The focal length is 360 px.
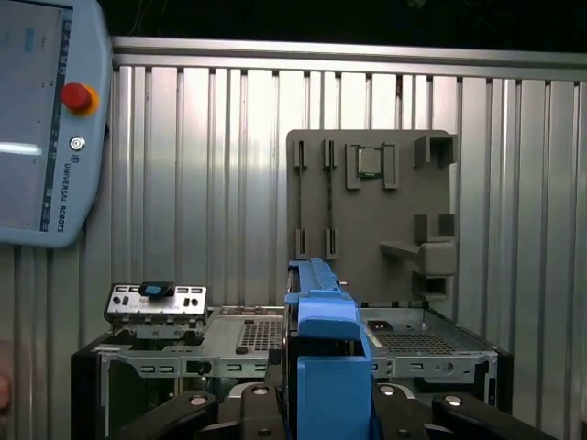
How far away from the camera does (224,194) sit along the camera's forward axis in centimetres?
45.9

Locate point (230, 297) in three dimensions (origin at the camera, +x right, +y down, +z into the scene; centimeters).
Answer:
(-8.0, 9.2, 46.1)

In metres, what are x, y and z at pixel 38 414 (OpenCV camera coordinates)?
(-0.322, 0.241, 0.454)

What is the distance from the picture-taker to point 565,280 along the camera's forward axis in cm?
48.0

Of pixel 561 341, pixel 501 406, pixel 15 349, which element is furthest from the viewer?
pixel 561 341

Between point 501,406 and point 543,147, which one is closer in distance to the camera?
point 501,406

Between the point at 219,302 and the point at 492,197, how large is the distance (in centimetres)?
38.0

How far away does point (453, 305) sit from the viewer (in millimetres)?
475

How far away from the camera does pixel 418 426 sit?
0.296ft

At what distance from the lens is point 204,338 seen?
33.5 centimetres

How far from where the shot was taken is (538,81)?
47.4 centimetres

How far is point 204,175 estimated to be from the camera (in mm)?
457

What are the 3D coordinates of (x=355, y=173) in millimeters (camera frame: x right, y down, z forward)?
(76, -63, 448)

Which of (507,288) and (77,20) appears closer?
(77,20)

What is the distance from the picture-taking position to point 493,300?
477 millimetres

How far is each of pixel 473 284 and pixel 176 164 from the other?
41.6cm

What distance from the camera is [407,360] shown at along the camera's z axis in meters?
0.294

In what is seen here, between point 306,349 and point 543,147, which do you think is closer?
point 306,349

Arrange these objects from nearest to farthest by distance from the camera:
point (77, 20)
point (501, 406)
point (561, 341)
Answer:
point (501, 406), point (77, 20), point (561, 341)

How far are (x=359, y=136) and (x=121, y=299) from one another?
0.325 metres

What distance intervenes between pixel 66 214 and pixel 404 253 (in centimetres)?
38.2

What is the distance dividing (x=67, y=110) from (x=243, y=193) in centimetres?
22.1

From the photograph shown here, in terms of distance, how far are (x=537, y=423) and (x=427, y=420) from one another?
0.516m
